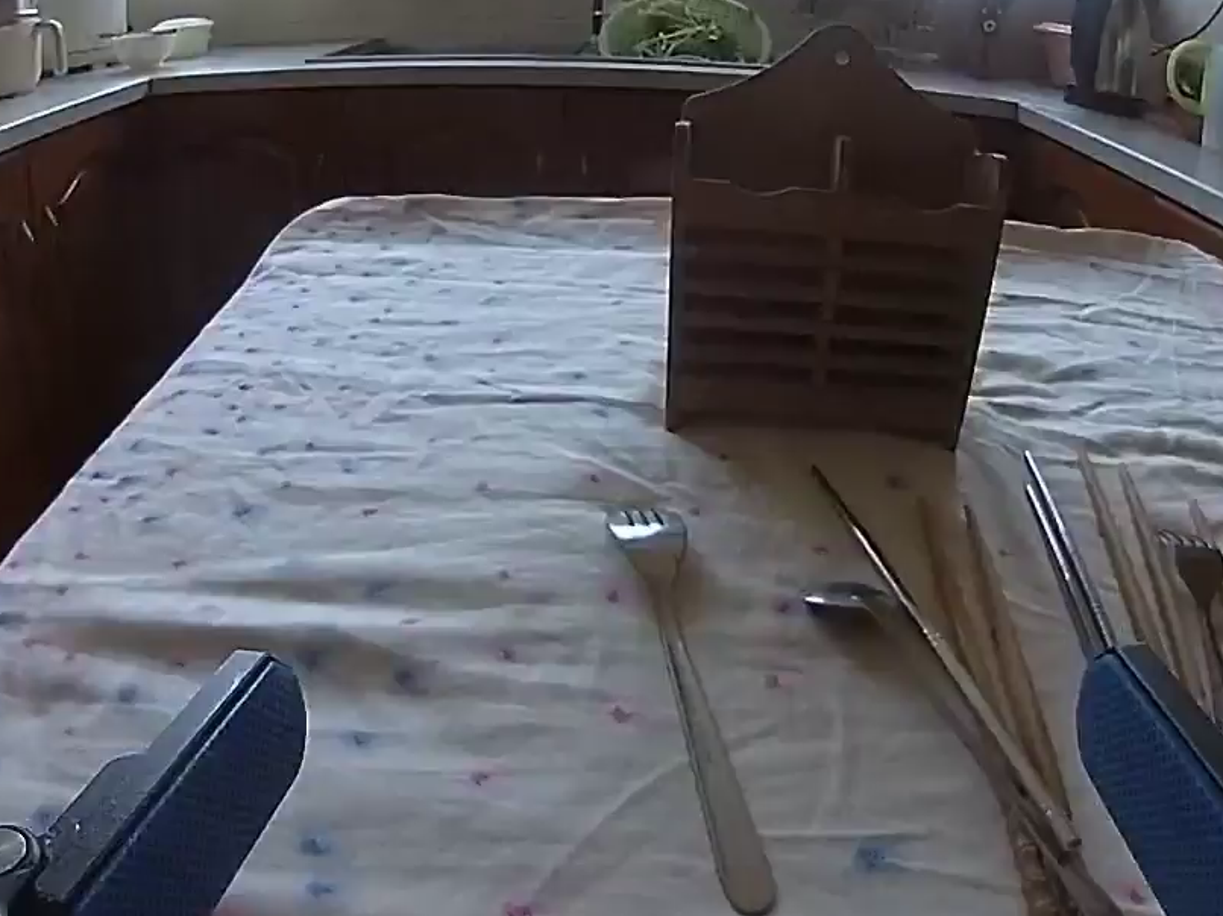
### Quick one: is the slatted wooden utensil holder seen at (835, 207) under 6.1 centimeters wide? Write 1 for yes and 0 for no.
0

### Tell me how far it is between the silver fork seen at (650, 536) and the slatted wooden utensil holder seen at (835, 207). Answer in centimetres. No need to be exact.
16 centimeters.

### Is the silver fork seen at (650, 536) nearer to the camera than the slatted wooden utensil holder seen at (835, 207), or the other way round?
The silver fork.

